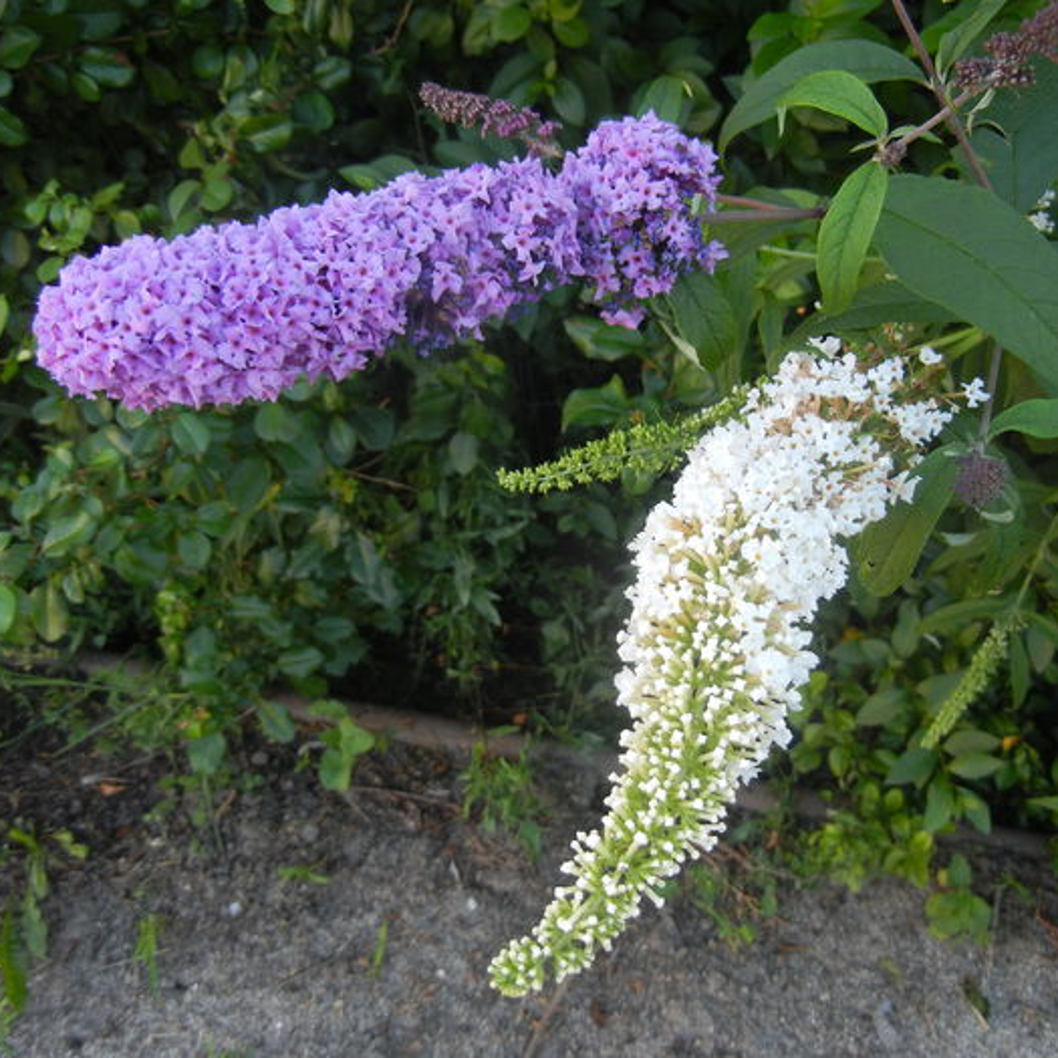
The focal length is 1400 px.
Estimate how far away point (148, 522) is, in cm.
67.2
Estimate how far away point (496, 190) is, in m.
0.447
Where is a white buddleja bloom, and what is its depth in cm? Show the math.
Pixel: (726, 629)
Edge pixels: (539, 986), (853, 357)
Span in pixels = √((853 − 539)² + (986 − 357)²) = 703 px
True span ≈ 22.2 cm
Distance from the camera = focal length × true span ÷ span in pixels = 1400 × 22.2 ÷ 703 = 44.2 cm
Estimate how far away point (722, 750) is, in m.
0.429
